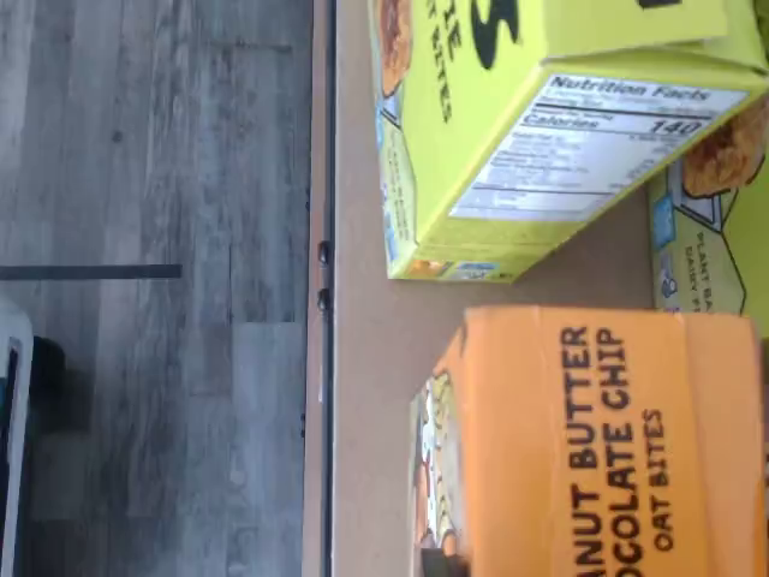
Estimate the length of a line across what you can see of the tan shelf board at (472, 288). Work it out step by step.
Actual span ~ 12.6 cm
Edge pixels: (335, 288), (651, 290)
Span in pixels = sqrt((651 - 335)**2 + (290 - 288)**2) = 316 px
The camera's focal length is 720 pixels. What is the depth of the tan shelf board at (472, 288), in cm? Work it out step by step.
Distance from the camera = focal length * actual span / span in pixels = 720 * 12.6 / 316 = 28.7 cm
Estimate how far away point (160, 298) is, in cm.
97.3
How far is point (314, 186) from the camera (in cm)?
96.1
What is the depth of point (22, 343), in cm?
68.5
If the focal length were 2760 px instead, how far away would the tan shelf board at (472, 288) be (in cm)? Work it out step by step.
Distance from the camera = focal length * actual span / span in pixels = 2760 * 12.6 / 316 = 110.1 cm
